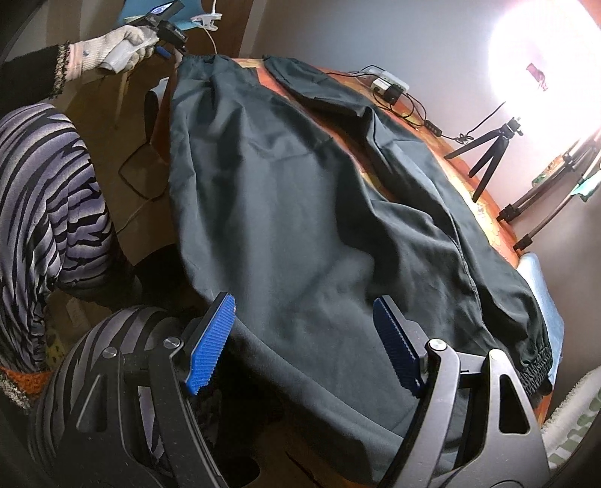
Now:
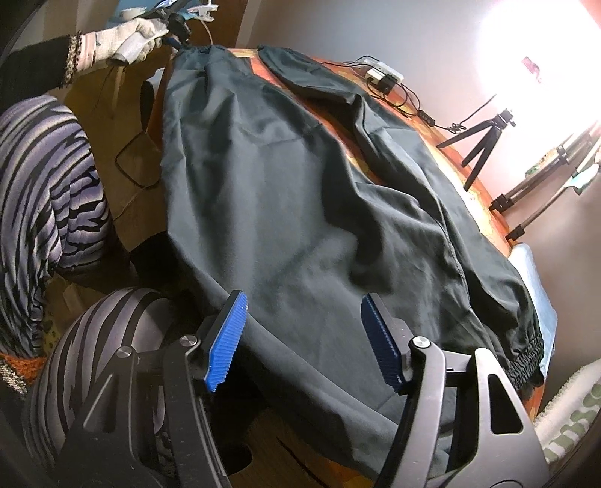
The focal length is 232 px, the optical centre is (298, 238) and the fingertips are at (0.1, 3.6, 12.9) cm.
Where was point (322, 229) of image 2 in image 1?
[338, 250]
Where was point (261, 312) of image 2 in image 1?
[277, 338]
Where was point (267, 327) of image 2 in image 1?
[283, 353]
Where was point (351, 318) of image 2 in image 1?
[368, 341]
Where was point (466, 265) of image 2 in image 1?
[478, 280]
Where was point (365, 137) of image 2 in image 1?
[376, 151]
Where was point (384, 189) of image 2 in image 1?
[398, 206]
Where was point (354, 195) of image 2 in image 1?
[369, 214]
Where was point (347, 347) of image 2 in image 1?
[365, 370]
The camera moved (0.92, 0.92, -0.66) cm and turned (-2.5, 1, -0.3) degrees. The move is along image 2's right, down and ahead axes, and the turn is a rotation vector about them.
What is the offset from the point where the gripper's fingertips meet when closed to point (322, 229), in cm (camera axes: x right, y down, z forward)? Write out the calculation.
Same point in image 1: (338, 250)
Lens distortion: small
Without the rotation = (338, 250) rotated by (2.5, -1, 0.3) degrees = (334, 240)
Parallax in x = 334 - 322 = 12 px
Pixels from centre = 334 - 298 = 36 px
Depth = (focal length × move right - pixels from centre × move ahead) / parallax = (232 × 0.92 - 36 × (-0.66)) / 12 = (213.44 - (-23.76)) / 12 = 237.2 / 12 = 19.8 cm
Right of the camera = (x - centre x) × depth / focal length = (322 - 298) × 19.8 / 232 = 2.0 cm
Down from the camera = (y - centre y) × depth / focal length = (229 - 238) × 19.8 / 232 = -0.8 cm
From the fingertips = (right, down, depth) - fingertips = (2.0, -0.8, 19.8) - (0.1, 3.6, 12.9) = (1.9, -4.4, 6.9) cm
Between the fingers? no
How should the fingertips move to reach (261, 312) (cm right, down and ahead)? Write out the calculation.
Same point in image 1: (277, 338)
Lens distortion: too large to triangulate
Depth ≈ 15.0 cm
Right of the camera ≈ -2.5 cm
Down from the camera ≈ 5.0 cm
From the fingertips = (right, down, depth) - fingertips = (-2.5, 5.0, 15.0) - (0.1, 3.6, 12.9) = (-2.6, 1.4, 2.1) cm
Between the fingers? no
